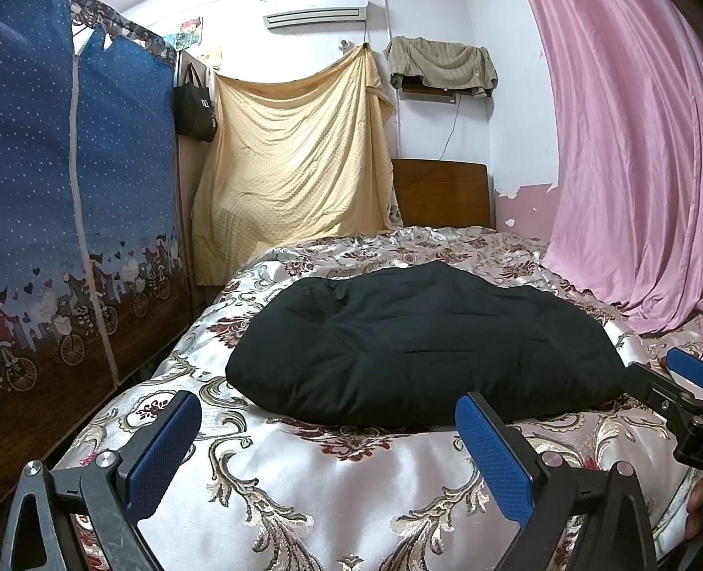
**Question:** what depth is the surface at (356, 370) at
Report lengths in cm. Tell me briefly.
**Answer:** From where the picture was taken, the surface at (356, 370) is about 29.3 cm away.

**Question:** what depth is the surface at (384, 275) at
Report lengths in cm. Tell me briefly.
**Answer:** From where the picture was taken, the surface at (384, 275) is about 47.5 cm away.

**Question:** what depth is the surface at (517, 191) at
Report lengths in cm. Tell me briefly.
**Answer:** From where the picture was taken, the surface at (517, 191) is about 172.6 cm away.

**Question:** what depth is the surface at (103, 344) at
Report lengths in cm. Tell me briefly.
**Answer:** From where the picture was taken, the surface at (103, 344) is about 71.0 cm away.

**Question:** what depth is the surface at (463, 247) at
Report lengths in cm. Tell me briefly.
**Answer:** From where the picture was taken, the surface at (463, 247) is about 131.8 cm away.

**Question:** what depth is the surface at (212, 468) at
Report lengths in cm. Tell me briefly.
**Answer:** From where the picture was taken, the surface at (212, 468) is about 15.9 cm away.

